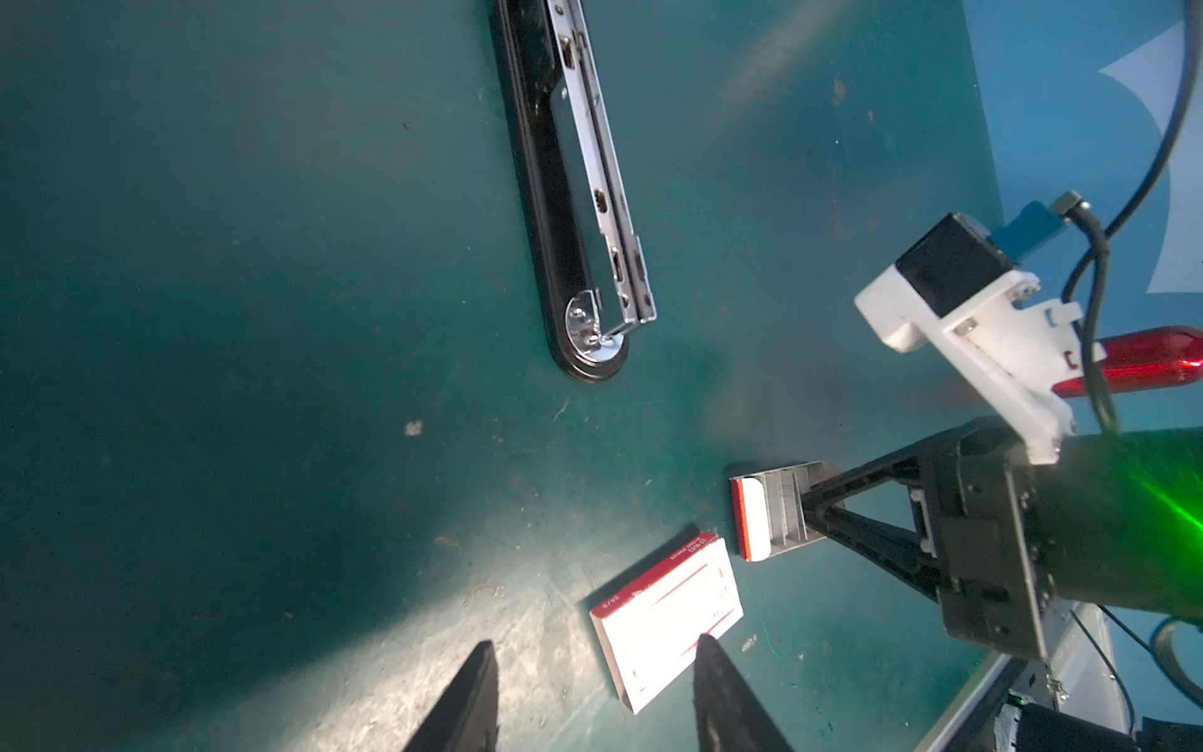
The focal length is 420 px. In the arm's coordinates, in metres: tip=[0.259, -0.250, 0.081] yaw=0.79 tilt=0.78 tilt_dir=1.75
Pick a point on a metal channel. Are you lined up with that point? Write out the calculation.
Metal channel: at (616, 257)
Going straight down, the gripper lands at: (495, 579)
Offset right in the image ~ 0.034 m
Offset up in the image ~ 0.111 m
Image right, in the arm's axes = (cos(yaw), sin(yaw)) = (cos(0.79), sin(0.79)) = (0.704, 0.710)
Image up, in the arm's axes = (-sin(yaw), cos(yaw)) = (-0.710, 0.704)
Move = offset right * image right + offset up * image up = 0.034 * (0.704, 0.710) + 0.111 * (-0.710, 0.704) = (-0.055, 0.102) m
Goal = tip + move = (0.259, -0.250) + (-0.055, 0.102) = (0.204, -0.148) m
Length of the move = sqrt((-0.055)**2 + 0.102**2) = 0.116 m
Lined up (within 0.02 m)? 0.116 >= 0.02, so no
